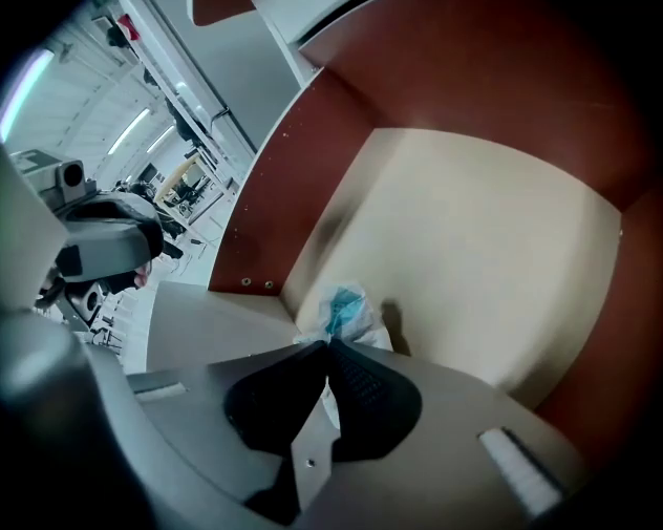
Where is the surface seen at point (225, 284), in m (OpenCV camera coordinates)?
(-0.124, 0.023, 0.163)

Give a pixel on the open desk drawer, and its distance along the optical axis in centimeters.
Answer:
(468, 239), 9.4 centimeters

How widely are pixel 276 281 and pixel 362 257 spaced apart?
0.404 feet

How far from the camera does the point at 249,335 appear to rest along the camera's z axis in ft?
0.46

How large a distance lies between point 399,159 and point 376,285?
131 millimetres

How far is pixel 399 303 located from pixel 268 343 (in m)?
0.13

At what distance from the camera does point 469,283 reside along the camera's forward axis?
90 millimetres

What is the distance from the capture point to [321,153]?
0.15 metres

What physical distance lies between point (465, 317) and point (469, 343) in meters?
0.02

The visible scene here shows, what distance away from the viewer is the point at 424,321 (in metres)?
0.11

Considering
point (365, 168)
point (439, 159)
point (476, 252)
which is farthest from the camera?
point (365, 168)

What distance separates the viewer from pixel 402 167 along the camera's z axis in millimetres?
134

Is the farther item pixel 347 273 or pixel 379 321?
pixel 347 273

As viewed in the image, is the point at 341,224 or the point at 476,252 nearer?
the point at 476,252

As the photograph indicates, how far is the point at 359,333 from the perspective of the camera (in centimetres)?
11.0

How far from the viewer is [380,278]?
135 millimetres

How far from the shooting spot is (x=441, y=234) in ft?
0.35

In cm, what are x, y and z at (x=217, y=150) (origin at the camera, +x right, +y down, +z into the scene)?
(-63.3, -63.9, 64.9)
